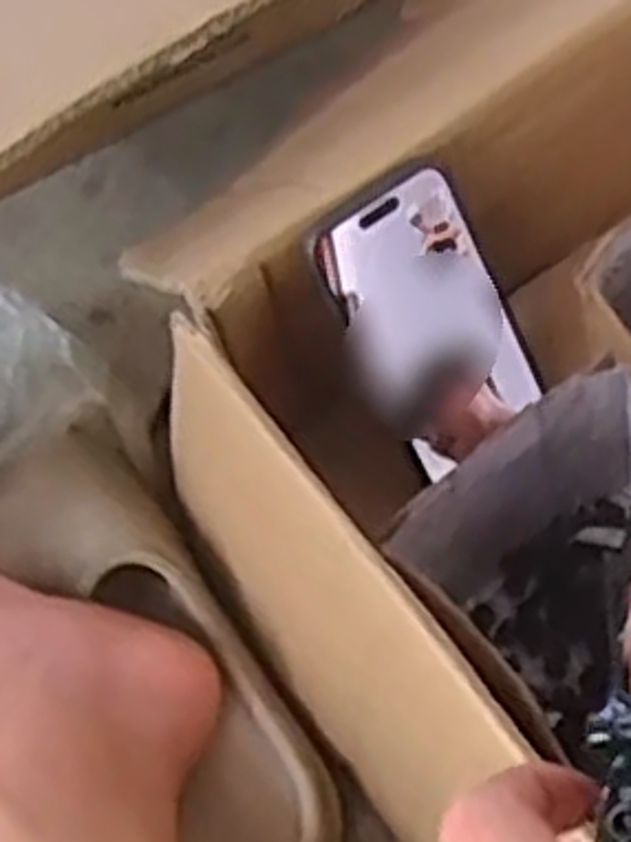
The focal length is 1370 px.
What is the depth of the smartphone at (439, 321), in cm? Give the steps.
Edge pixels: (338, 214), (451, 470)
Real size across the view: about 12.1 cm
Size in pixels = sqrt((451 - 338)^2 + (470 - 214)^2) = 280 px
Distance from the camera = focal length * real size / size in pixels = 1370 * 12.1 / 280 = 59.2 cm
